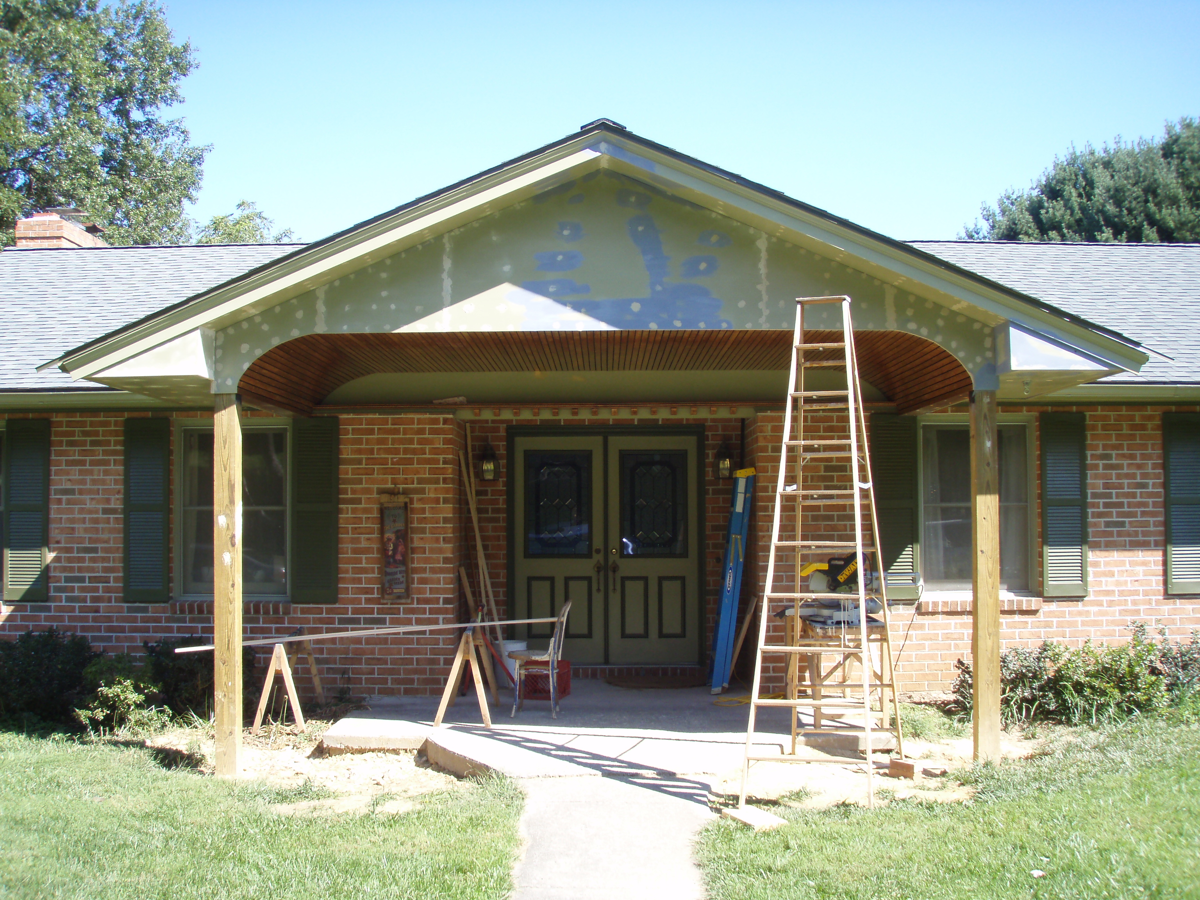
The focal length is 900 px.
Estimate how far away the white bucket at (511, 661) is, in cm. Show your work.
Endpoints: (515, 639), (513, 683)
True size: about 37.6 cm
Size in the image = sqrt((515 - 513)^2 + (683 - 639)^2) = 44 px
Depth = focal length * true size / size in the image = 900 * 37.6 / 44 = 769.1 cm
